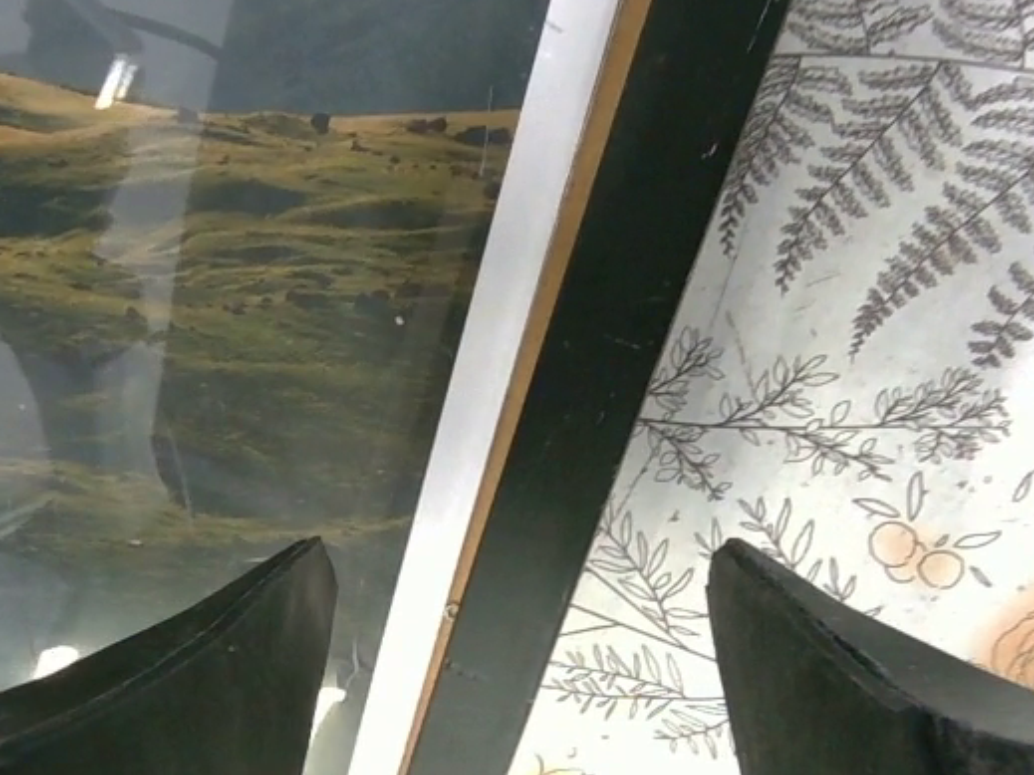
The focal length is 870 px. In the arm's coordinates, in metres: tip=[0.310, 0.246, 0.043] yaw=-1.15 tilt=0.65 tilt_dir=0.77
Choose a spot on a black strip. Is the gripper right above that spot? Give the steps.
Black strip: at (716, 10)
Where the gripper would land: (556, 505)
Gap right in the picture ≈ 0.028 m
Gap up in the picture ≈ 0.090 m
Picture right, in the arm's axes = (cos(yaw), sin(yaw)) = (cos(-1.15), sin(-1.15)) = (0.408, -0.913)
Picture up, in the arm's axes = (-sin(yaw), cos(yaw)) = (0.913, 0.408)
Move = gap right × picture right + gap up × picture up = 0.028 × (0.408, -0.913) + 0.090 × (0.913, 0.408) = (0.094, 0.011) m
Goal = tip + move = (0.310, 0.246) + (0.094, 0.011) = (0.404, 0.257) m
Length of the move = √(0.094² + 0.011²) = 0.095 m
Lined up (within 0.02 m)? 0.095 ≥ 0.02, so no
